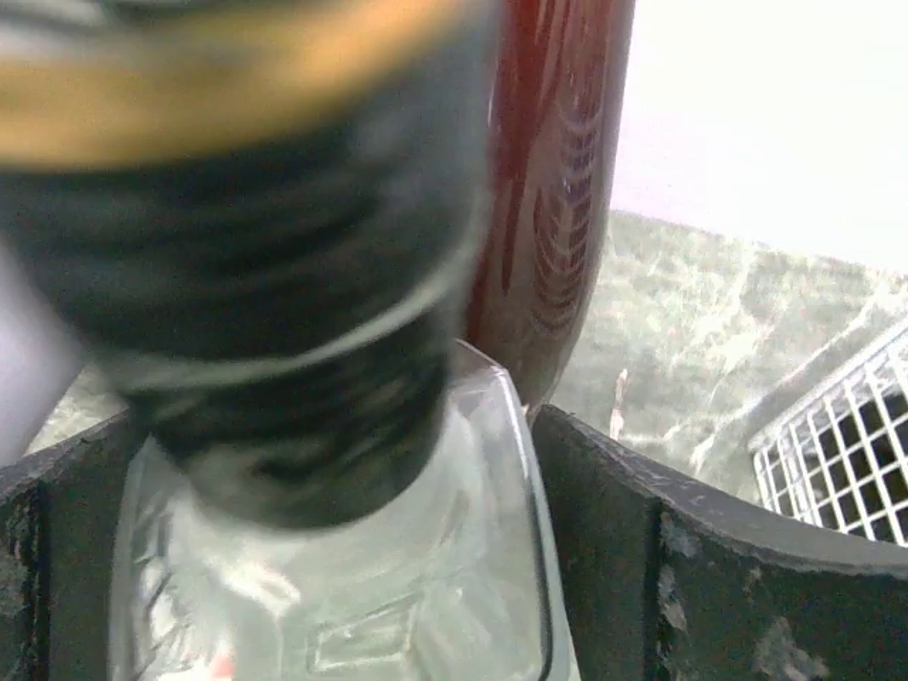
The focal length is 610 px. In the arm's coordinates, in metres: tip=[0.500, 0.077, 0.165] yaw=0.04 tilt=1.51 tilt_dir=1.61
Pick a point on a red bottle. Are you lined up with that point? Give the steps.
Red bottle: pixel (563, 53)
Where the gripper would land if lowered vertically: (366, 582)
Offset right in the image ≈ 0.042 m
Offset up in the image ≈ 0.037 m
Image right, in the arm's axes = (cos(yaw), sin(yaw)) = (cos(0.04), sin(0.04)) = (0.999, 0.040)
Image up, in the arm's axes = (-sin(yaw), cos(yaw)) = (-0.040, 0.999)
Move = offset right * image right + offset up * image up = 0.042 * (0.999, 0.040) + 0.037 * (-0.040, 0.999) = (0.040, 0.039) m
Goal = tip + move = (0.500, 0.077) + (0.040, 0.039) = (0.540, 0.116) m
Length of the move = sqrt(0.040^2 + 0.039^2) = 0.056 m
Lined up (within 0.02 m)? 0.056 >= 0.02, so no
